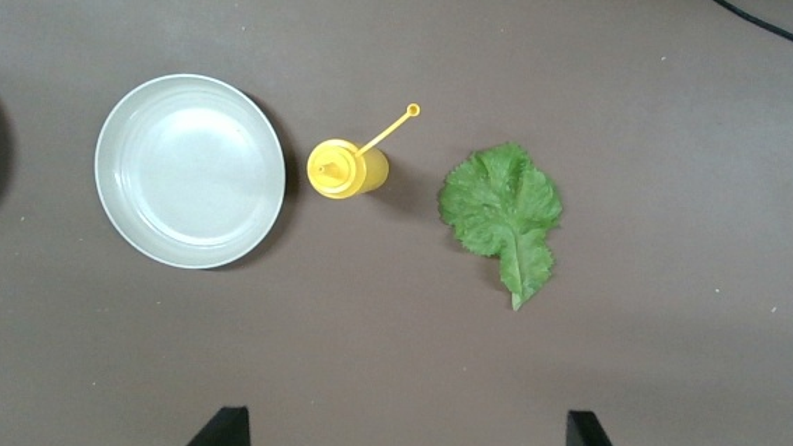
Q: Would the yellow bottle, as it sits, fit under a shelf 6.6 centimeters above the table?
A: No.
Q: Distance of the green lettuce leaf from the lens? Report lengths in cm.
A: Maybe 55.0 centimeters.
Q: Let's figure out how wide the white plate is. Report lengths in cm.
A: Around 20.0 centimeters, I'd say.
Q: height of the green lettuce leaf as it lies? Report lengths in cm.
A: I'd say 2.4 centimeters.
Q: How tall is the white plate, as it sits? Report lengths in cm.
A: I'd say 2.0 centimeters.
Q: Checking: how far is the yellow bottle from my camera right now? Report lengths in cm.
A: About 41.8 centimeters from the camera.
